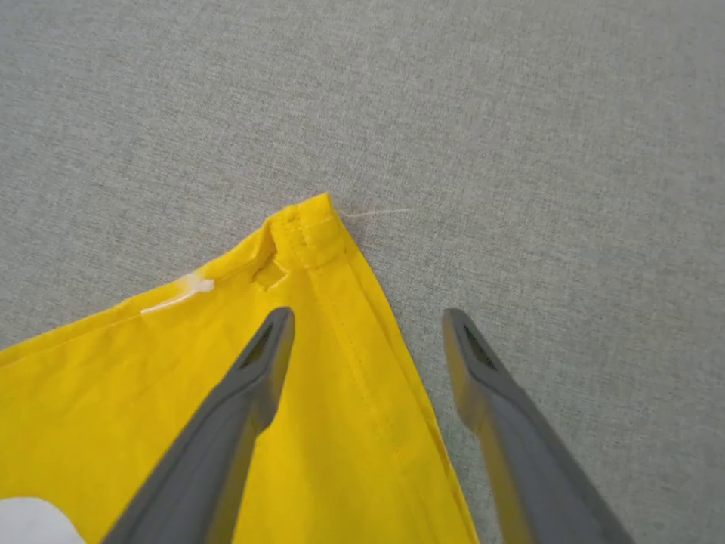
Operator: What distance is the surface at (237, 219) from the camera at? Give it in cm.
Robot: Approx. 15.6 centimeters
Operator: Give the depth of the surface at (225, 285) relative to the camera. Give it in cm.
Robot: Approx. 14.9 centimeters
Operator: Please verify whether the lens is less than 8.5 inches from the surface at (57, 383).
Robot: Yes
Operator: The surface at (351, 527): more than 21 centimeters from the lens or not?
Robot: No
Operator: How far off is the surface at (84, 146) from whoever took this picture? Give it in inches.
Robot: Approx. 6.5 inches
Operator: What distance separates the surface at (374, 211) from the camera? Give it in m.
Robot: Approx. 0.156 meters
